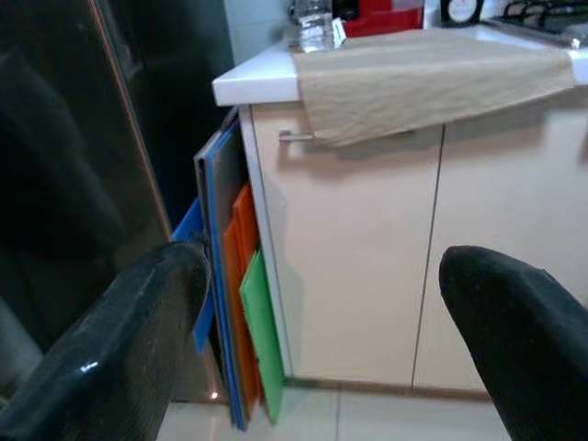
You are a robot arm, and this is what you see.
**Question:** Distance of the surface at column 415, row 316 relative to the surface at column 139, row 288 (centimetres)? Round it. Use a full sentence.
**Answer:** The distance from the surface at column 139, row 288 to the surface at column 415, row 316 is 74 cm.

**Question:** Looking at this photo, what's the depth of the surface at column 209, row 428 (centimetres)? Round it. Use a full sentence.
**Answer:** The estimated depth of the surface at column 209, row 428 from the camera is 87 cm.

**Question:** Determine whether the surface at column 531, row 328 is positioned at a distance of less than 20 cm from the camera. Return a boolean.
**Answer:** True

